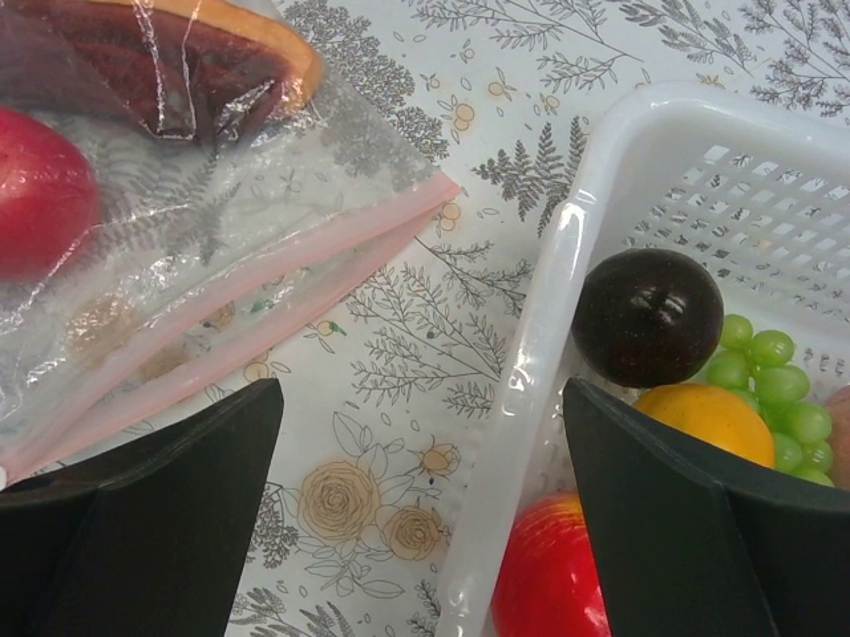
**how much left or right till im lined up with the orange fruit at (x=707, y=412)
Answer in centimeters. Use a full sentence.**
Centering the tool tip on the orange fruit at (x=707, y=412) calls for a sideways translation of 11.6 cm to the right.

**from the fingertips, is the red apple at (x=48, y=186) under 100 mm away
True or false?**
False

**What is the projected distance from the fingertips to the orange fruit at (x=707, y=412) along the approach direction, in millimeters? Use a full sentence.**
Moving straight along its axis, the tool tip reaches the level of the orange fruit at (x=707, y=412) after 27 mm.

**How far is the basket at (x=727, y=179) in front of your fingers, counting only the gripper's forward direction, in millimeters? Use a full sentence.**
The axial distance from the jaws to the basket at (x=727, y=179) is 99 mm.

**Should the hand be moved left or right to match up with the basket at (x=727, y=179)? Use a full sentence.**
Relative to my fingers, the basket at (x=727, y=179) is on my right.

